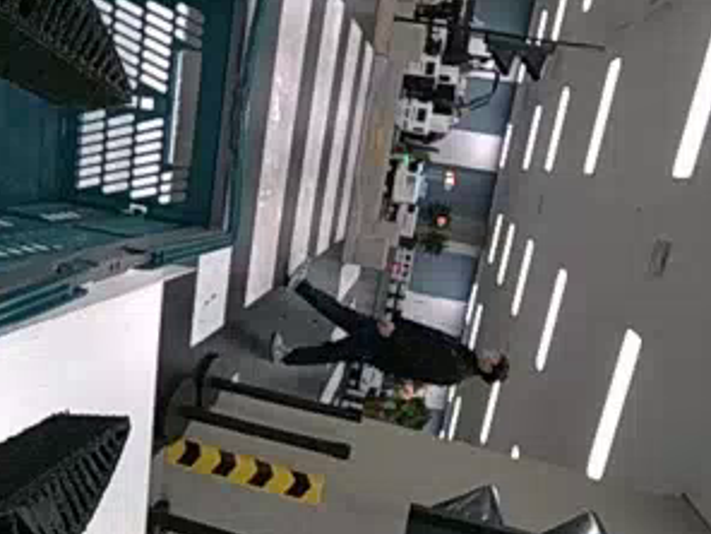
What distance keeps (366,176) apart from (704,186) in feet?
13.457

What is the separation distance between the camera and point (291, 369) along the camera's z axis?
5068mm

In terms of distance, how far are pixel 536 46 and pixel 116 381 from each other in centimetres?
624.3

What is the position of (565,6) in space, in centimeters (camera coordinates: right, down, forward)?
(363.3, -453.6, 913.0)

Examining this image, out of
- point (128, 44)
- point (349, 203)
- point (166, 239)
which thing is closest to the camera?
point (166, 239)

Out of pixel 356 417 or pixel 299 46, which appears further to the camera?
pixel 299 46

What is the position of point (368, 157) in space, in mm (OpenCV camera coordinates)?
(162, -1441, 6861)

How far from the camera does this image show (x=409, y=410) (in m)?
10.494

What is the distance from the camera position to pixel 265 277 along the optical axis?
3.621 meters

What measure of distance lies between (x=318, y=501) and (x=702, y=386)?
2.241 metres

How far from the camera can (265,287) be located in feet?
12.054

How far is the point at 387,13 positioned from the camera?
19.500 ft

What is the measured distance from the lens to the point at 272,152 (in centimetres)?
323.8

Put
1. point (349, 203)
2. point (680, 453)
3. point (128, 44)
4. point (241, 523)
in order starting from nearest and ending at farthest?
point (128, 44) < point (241, 523) < point (680, 453) < point (349, 203)

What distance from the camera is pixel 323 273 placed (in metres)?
5.656

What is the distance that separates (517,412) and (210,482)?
5.452m

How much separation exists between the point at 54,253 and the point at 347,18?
469.5 centimetres

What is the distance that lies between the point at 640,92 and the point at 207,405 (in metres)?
4.716

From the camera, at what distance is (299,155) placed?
380.7 centimetres

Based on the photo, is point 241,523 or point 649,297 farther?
point 649,297

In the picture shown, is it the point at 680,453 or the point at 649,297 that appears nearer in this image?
the point at 680,453

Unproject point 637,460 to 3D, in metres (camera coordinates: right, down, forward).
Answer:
(1.873, 1.290, 3.573)

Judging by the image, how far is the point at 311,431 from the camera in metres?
3.080
